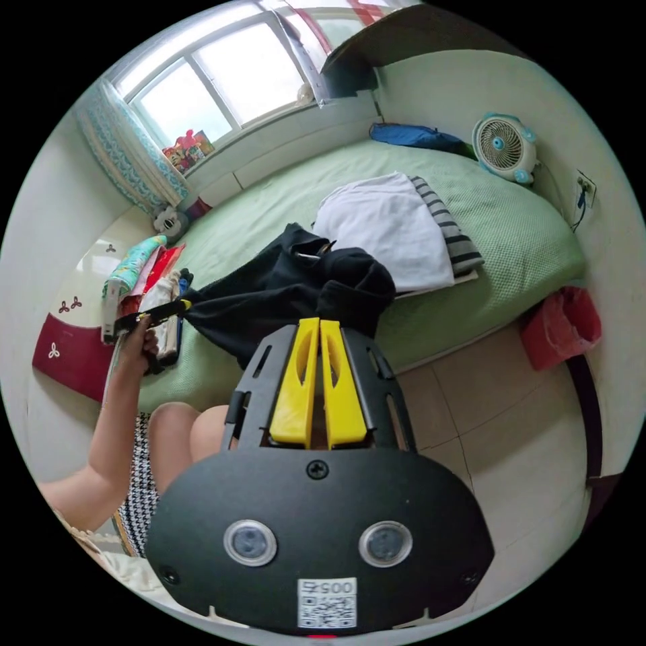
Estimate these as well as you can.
- Please compare the surface at <280, 199> and the surface at <379, 190> and say which is nearer to the camera.
- the surface at <379, 190>
- Estimate the distance between the camera and the white clothes @ <390, 229>.
- 12.0 inches
- Can you tell how far the surface at <463, 276> is from the camera?
- 11.1 inches
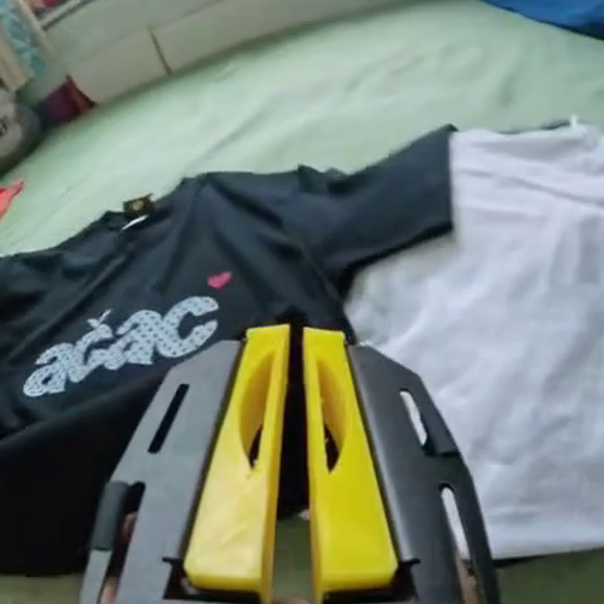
- Please compare the white folded garment @ <538, 340> and the black t-shirt @ <99, 340> and say which is nearer to the camera.
- the white folded garment
- Estimate the distance between the camera and the surface at <173, 116>.
- 37.9 inches
- Can you tell how far the surface at <213, 155> is from the camera?
- 27.3 inches
